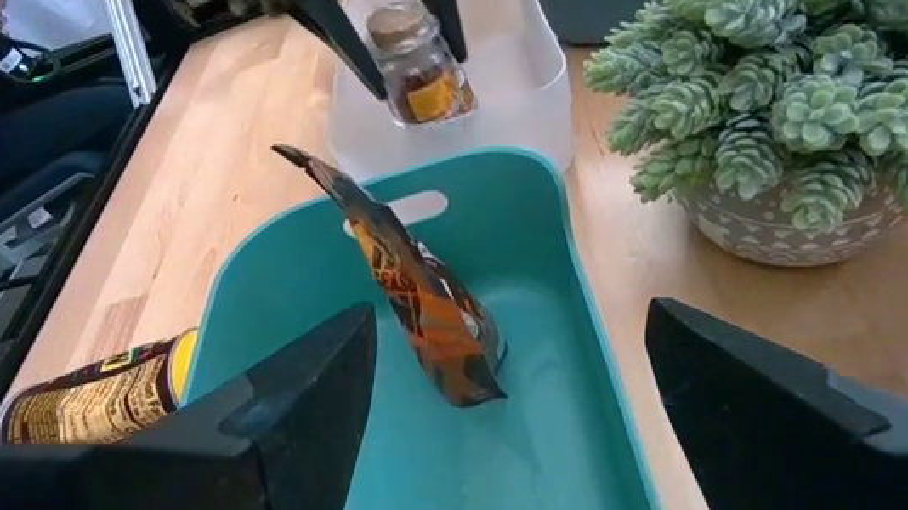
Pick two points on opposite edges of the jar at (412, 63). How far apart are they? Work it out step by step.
Real size ≈ 3.5 cm
Endpoints: (382, 74), (447, 51)
Size in the image = √((447 - 382)² + (74 - 51)²) = 69 px
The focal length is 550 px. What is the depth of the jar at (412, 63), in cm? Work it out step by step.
Distance from the camera = focal length · real size / size in the image = 550 · 3.5 / 69 = 27.9 cm
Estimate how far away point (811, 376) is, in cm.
7.0
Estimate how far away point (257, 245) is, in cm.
23.5
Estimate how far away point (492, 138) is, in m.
0.273
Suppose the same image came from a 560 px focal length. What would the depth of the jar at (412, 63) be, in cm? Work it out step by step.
Distance from the camera = focal length · real size / size in the image = 560 · 3.5 / 69 = 28.4 cm
